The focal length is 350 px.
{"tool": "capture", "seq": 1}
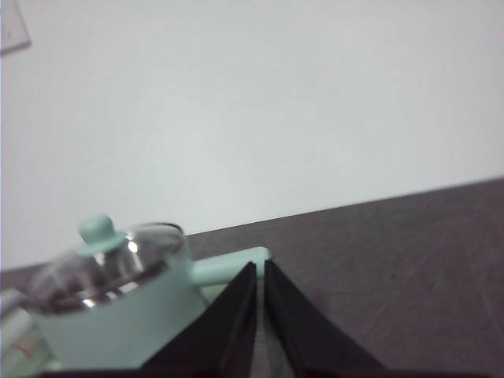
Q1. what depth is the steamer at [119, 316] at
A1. Approx. 30.5 cm

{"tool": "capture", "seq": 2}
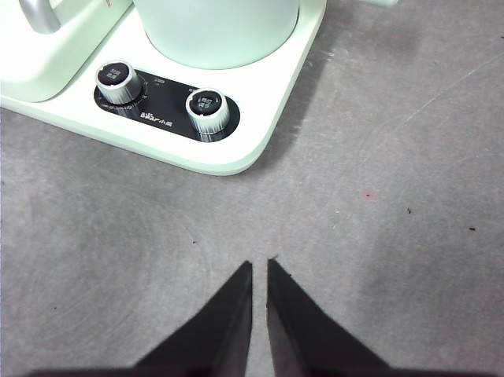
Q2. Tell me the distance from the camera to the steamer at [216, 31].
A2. Approx. 29.2 cm

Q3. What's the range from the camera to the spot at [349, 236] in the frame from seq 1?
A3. Approx. 60.9 cm

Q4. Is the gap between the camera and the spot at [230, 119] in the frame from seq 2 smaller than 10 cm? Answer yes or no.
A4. No

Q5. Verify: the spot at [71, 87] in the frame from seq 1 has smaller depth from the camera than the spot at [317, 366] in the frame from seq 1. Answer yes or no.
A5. No

